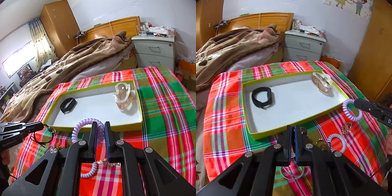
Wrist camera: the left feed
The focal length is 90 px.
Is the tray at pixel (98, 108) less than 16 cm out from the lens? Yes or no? no
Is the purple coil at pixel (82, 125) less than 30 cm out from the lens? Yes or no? yes
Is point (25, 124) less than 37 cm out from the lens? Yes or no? yes
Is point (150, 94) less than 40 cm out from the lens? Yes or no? yes
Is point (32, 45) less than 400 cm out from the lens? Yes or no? yes
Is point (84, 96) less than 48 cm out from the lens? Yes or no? yes
